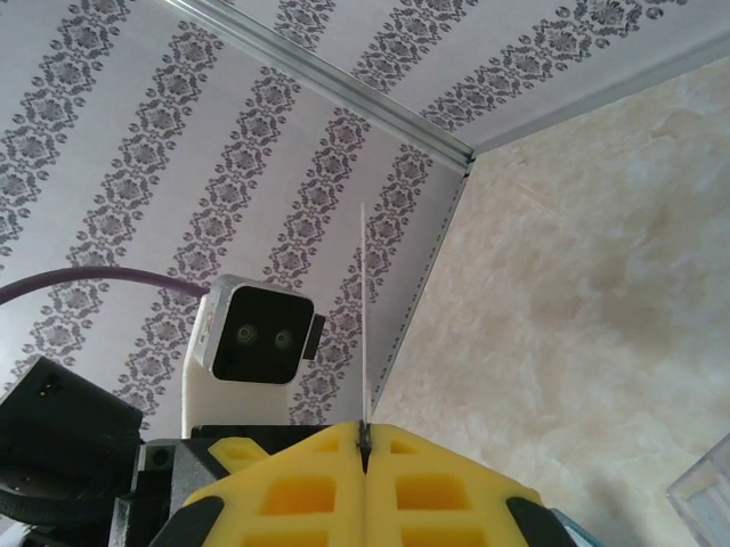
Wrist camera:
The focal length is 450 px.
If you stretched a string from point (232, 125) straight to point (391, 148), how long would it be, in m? 0.276 meters.
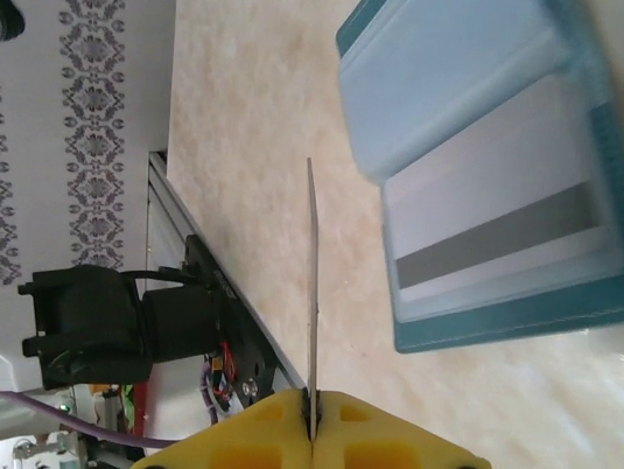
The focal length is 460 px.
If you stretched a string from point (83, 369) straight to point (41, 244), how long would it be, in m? 0.371 meters.
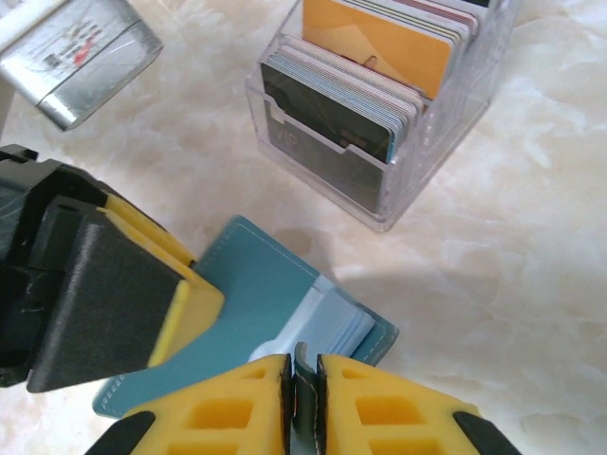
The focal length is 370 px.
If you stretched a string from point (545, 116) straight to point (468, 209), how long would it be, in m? 0.064 meters.
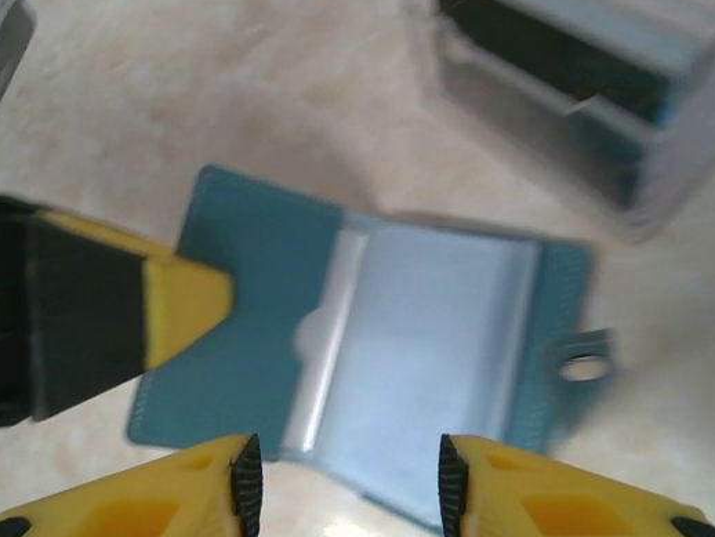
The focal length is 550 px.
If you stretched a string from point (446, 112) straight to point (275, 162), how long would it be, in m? 0.091 meters.
